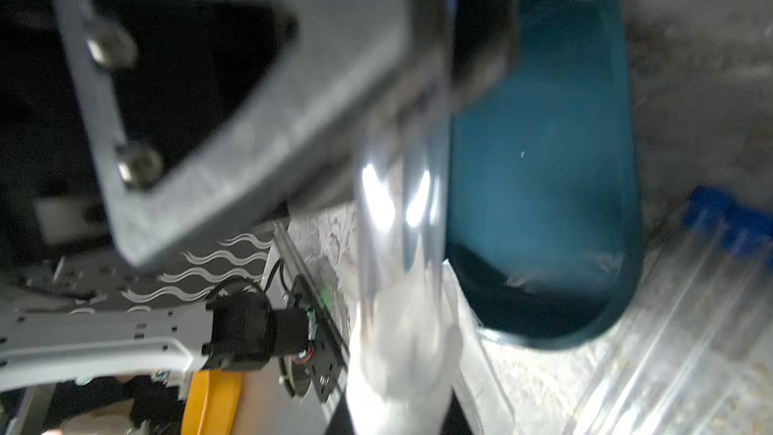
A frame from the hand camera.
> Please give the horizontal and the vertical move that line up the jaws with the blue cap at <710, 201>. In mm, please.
151 right; 22 up
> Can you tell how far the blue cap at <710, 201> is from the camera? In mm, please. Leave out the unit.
145
